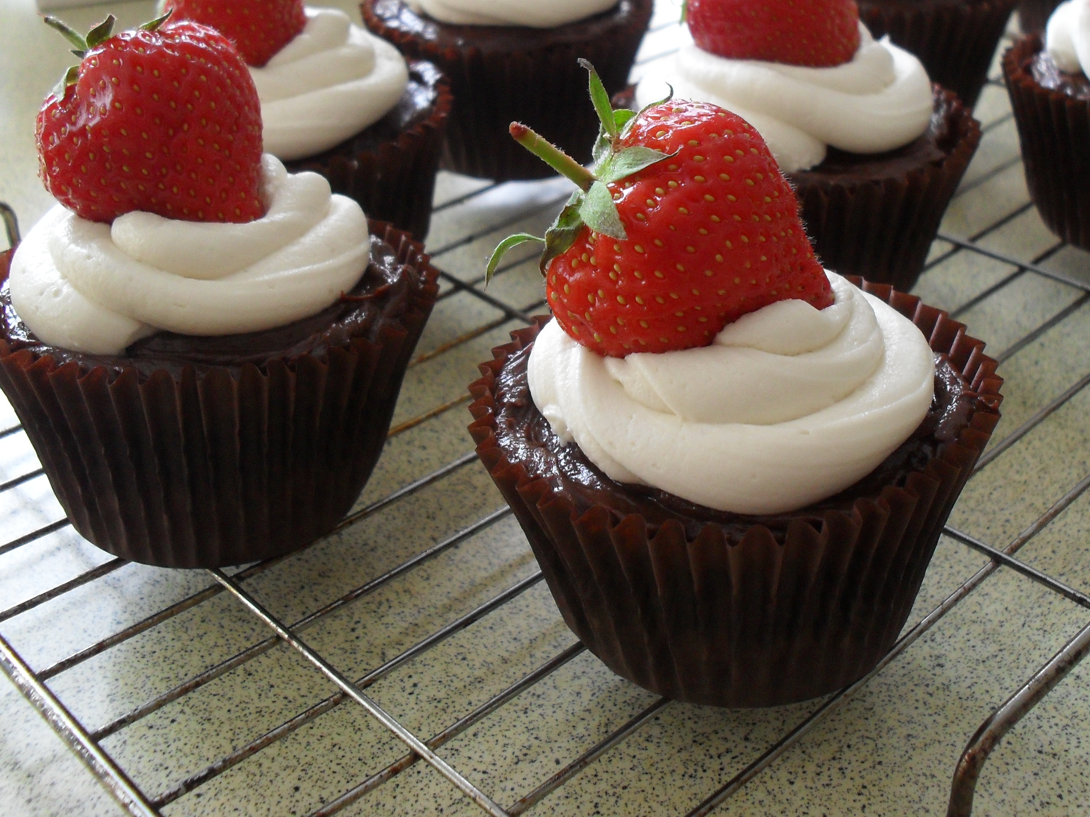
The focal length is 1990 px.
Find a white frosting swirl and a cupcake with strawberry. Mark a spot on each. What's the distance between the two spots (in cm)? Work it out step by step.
White frosting swirl: at (747, 403), depth: about 26.0 cm
Cupcake with strawberry: at (723, 422), depth: about 26.1 cm
Offset in the image plane: about 0.4 cm
Depth offset = 26.1 - 26.0 = 0.1 cm
Total distance = sqrt(offset in the image plane^2 + depth offset^2) = sqrt(0.4^2 + 0.1^2) = 0.4 cm
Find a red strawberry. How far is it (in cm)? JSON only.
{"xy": [669, 230], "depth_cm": 25.3}
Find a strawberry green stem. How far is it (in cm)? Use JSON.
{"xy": [552, 157], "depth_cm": 25.6}
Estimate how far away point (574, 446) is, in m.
0.273
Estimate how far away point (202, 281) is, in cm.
28.9
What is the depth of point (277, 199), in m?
0.305
